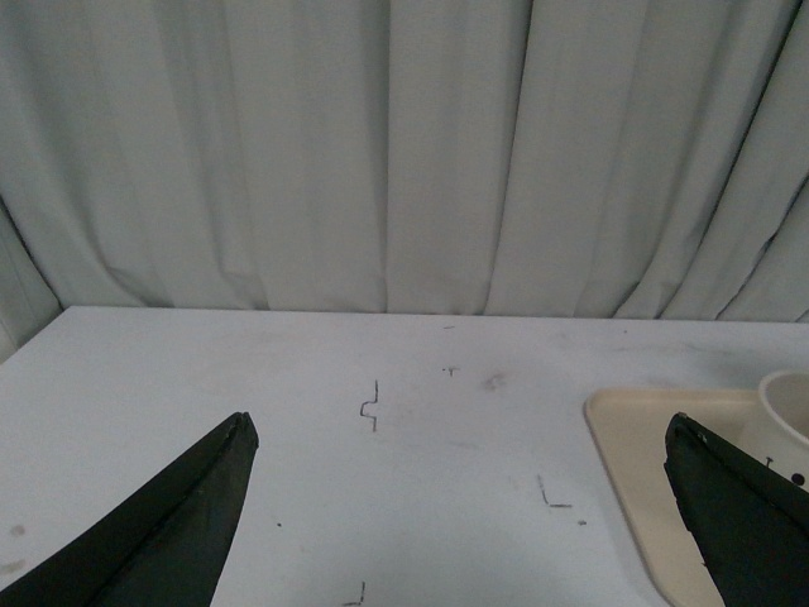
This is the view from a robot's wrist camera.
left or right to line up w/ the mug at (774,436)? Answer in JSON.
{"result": "right"}
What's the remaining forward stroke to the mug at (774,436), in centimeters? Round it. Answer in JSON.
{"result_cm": 17}
